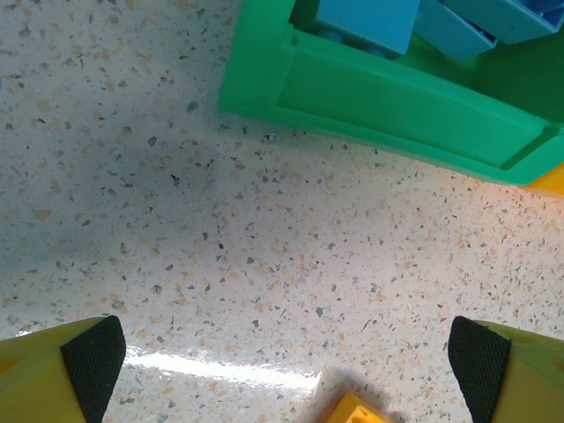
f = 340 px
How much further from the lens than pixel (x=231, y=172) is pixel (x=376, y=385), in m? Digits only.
0.030
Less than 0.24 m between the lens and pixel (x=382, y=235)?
yes
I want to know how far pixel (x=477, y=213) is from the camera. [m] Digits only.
0.166
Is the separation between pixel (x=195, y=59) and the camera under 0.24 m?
yes
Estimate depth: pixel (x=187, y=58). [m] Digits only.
0.121
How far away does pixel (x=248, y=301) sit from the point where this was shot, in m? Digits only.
0.137
